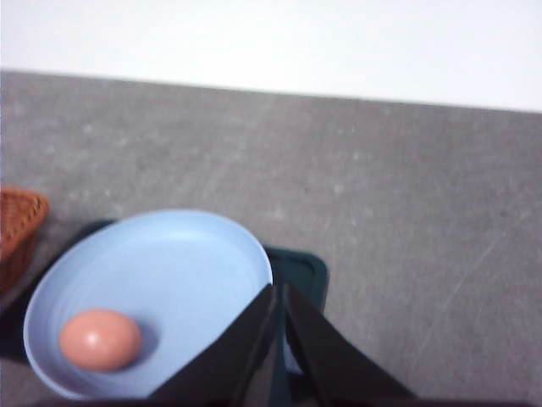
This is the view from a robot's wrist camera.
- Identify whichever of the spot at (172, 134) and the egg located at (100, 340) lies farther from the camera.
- The spot at (172, 134)
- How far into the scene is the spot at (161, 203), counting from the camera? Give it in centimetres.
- Roughly 46.8 centimetres
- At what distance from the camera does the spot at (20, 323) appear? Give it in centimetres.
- Roughly 33.1 centimetres
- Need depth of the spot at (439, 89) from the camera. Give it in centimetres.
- Roughly 65.7 centimetres
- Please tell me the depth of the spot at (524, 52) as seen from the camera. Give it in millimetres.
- Roughly 595 millimetres
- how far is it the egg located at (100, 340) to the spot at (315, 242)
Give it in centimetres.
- Roughly 22.3 centimetres
